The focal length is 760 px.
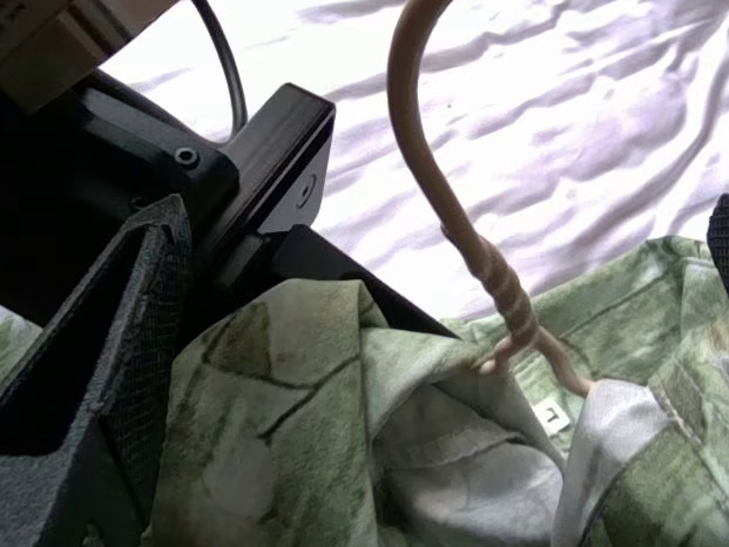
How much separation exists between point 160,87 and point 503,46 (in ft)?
0.872

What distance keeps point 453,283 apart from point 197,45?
0.263 m

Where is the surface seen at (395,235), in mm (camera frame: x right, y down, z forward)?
(22, -29, 546)

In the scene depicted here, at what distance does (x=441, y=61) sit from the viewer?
585 mm

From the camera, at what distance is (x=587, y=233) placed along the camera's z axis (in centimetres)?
55.6

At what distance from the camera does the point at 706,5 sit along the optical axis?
1.982ft

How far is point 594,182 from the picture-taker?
0.565m

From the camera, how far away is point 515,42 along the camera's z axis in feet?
1.937

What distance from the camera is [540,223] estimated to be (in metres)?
0.555

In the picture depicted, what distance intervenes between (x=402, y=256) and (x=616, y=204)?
0.170 meters

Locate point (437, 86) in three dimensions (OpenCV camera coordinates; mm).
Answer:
(56, -146, 580)

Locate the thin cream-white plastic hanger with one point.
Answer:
(406, 92)

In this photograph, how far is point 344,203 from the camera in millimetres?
551

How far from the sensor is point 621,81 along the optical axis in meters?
0.585

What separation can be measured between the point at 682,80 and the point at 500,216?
19.3 cm
